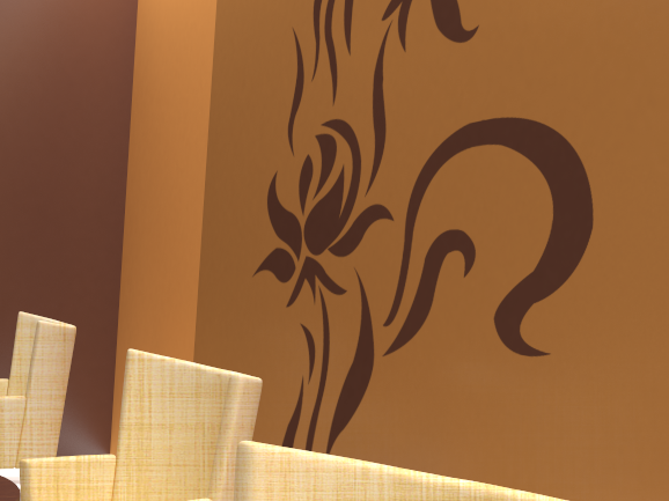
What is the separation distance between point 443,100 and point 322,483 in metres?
1.58

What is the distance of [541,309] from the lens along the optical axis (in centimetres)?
249

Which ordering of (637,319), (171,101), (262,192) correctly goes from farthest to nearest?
(171,101)
(262,192)
(637,319)

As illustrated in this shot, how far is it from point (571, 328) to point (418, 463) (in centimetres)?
76

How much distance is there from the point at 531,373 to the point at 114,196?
4157 millimetres

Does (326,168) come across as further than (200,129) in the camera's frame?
No

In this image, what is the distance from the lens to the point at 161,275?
5417 millimetres

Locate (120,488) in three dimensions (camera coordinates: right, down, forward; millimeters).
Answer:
(-679, 759, 3192)

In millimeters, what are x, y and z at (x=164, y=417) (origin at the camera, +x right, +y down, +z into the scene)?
(-540, 531, 3219)

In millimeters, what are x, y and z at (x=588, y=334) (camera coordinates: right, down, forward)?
(564, 190, 2329)

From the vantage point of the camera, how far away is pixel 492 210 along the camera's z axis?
8.88ft

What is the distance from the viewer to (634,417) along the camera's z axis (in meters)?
2.18

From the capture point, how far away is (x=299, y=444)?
3675 millimetres

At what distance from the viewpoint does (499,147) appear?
270 centimetres

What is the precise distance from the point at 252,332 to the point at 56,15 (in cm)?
286

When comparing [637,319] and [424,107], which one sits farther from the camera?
[424,107]

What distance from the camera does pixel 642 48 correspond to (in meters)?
2.26

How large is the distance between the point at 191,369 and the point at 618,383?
4.75 ft

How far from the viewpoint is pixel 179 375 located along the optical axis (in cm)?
323

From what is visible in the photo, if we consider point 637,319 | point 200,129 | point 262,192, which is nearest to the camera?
point 637,319

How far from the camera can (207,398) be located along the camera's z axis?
3151 mm

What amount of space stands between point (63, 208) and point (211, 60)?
1679 mm

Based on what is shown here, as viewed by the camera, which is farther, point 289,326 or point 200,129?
point 200,129
